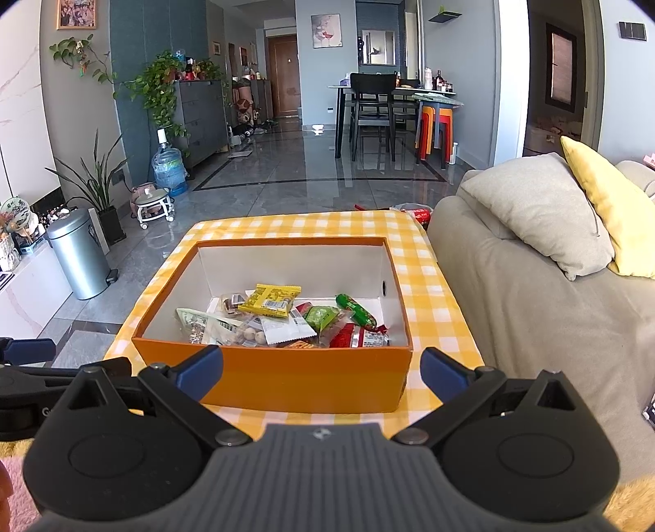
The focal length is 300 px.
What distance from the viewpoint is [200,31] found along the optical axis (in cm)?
266.9

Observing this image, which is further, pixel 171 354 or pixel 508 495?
pixel 171 354

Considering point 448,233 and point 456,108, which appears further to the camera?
point 456,108

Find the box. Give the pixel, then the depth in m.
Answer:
(287, 379), 0.288 m

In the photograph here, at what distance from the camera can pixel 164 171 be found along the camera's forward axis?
6.766 ft

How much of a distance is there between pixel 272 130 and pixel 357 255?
4.744 m

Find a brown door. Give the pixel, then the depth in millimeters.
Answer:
(285,74), 4764 millimeters

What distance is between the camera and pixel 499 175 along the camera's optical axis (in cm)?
66.1

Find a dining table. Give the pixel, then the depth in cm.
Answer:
[423, 90], 238.9 cm

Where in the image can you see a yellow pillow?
(606, 205)

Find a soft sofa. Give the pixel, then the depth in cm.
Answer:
(545, 311), 44.9 cm

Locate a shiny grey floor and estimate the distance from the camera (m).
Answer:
(287, 180), 2.303 m

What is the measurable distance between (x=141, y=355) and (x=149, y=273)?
3.978 feet

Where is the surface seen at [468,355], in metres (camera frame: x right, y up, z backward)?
(0.200, -0.109, -0.379)

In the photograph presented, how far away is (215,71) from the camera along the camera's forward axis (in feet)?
9.426

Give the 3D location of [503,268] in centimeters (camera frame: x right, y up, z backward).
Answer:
(38.9, 1.7, -58.3)

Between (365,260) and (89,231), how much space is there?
4.302 ft

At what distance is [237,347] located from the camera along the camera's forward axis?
0.871ft

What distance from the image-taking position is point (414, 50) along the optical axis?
3.424 m

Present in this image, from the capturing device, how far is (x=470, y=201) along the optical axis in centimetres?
82.9

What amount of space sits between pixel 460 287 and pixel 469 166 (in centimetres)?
214.0

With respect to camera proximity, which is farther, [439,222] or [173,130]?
[173,130]

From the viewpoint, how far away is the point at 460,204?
854mm
